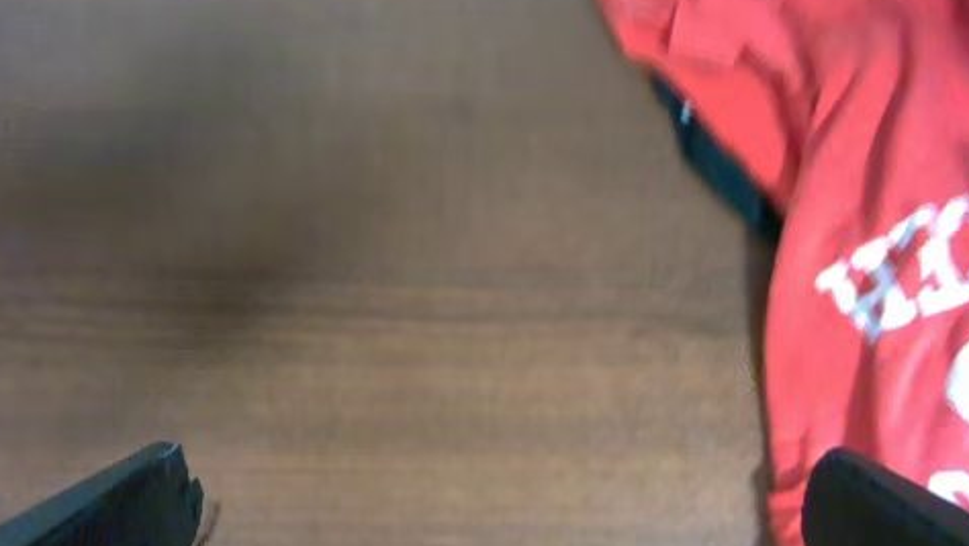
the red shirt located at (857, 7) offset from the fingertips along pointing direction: 37 centimeters.
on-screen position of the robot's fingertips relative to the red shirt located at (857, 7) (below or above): Below.
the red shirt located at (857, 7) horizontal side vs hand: Right.
